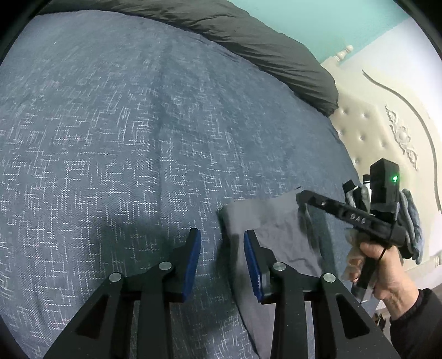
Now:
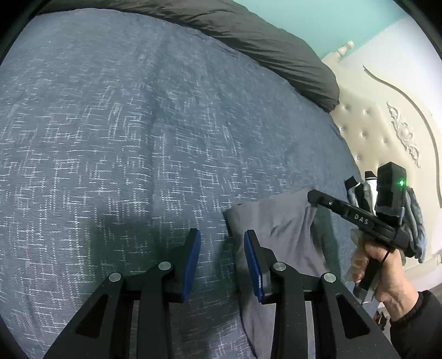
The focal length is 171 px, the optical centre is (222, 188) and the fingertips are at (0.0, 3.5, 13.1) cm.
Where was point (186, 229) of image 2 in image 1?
[189, 229]
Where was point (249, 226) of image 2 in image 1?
[248, 226]
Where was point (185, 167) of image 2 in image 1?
[191, 171]
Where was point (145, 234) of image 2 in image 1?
[154, 233]
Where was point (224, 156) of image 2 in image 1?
[227, 160]
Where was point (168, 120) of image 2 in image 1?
[173, 125]
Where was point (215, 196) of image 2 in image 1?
[218, 198]
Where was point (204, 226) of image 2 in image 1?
[207, 226]
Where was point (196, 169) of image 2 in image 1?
[201, 173]
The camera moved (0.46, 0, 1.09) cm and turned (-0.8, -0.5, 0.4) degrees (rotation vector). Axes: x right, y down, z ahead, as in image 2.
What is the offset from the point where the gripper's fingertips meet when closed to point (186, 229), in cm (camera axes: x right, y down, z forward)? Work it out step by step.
In image 1: (189, 229)
Lens distortion: small
Without the rotation = (189, 229) rotated by (0.8, 0.5, -0.4) degrees = (191, 227)
Disparity in x = 191 − 186 = 5 px, too small to triangulate
Depth ≈ 13.3 cm
Right of the camera = (x − centre x) × depth / focal length = (186 − 222) × 13.3 / 171 = -2.8 cm
Down from the camera = (y − centre y) × depth / focal length = (229 − 188) × 13.3 / 171 = 3.2 cm
Offset = (right, down, depth) − fingertips = (-2.8, 3.2, 13.3) − (0.0, 3.5, 13.1) = (-2.8, -0.3, 0.2) cm
Between the fingers? maybe
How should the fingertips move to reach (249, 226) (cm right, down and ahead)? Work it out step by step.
In image 1: (248, 226)
Lens distortion: small
Without the rotation = (248, 226) rotated by (0.8, 0.5, -0.4) degrees = (250, 223)
Disparity in y = 223 − 226 = -3 px, too small to triangulate
Depth ≈ 16.6 cm
Right of the camera = (x − centre x) × depth / focal length = (249 − 222) × 16.6 / 171 = 2.6 cm
Down from the camera = (y − centre y) × depth / focal length = (226 − 188) × 16.6 / 171 = 3.7 cm
Offset = (right, down, depth) − fingertips = (2.6, 3.7, 16.6) − (0.0, 3.5, 13.1) = (2.6, 0.2, 3.5) cm
Between the fingers? no
